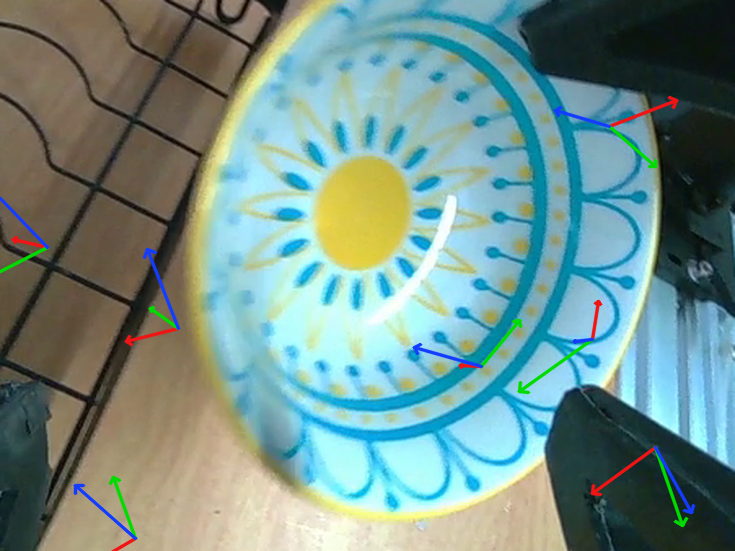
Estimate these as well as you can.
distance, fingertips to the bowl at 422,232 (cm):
9.3
